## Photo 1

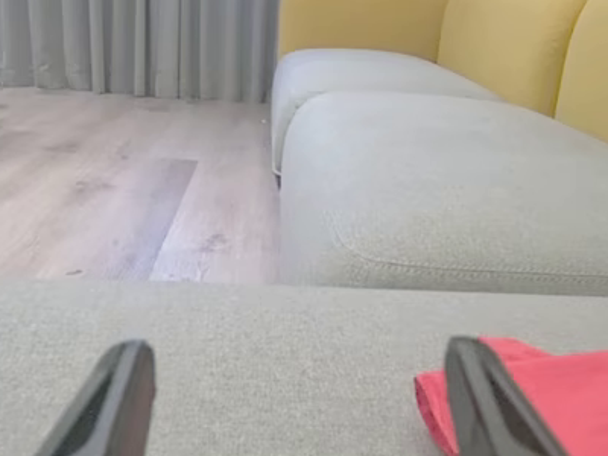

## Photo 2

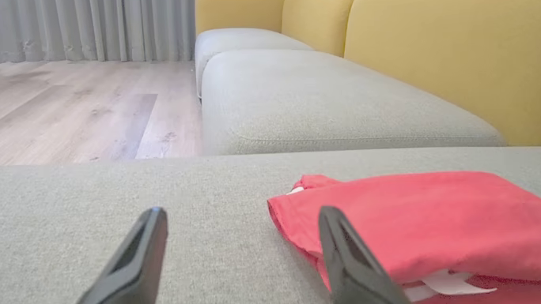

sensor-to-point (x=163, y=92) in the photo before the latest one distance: 377.2 centimetres
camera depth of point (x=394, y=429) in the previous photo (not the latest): 31.7 centimetres
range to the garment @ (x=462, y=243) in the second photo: 22.3 centimetres
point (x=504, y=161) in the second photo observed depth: 48.5 centimetres
